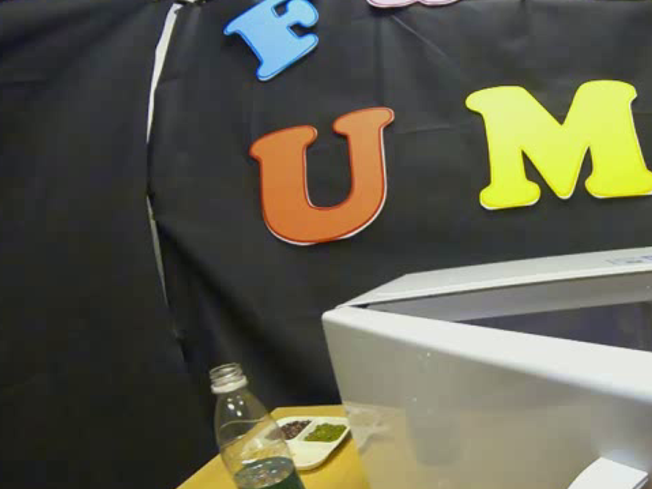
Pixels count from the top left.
Operator: i need the depth for point 630,33
Answer in metres.
Robot: ~0.660 metres
Operator: How far back from the lens is point 232,454? Answer in metres.
Robot: ~0.312 metres
Operator: How far into the scene is point 326,256, counting from the camera? Answer in metres.
Robot: ~0.836 metres
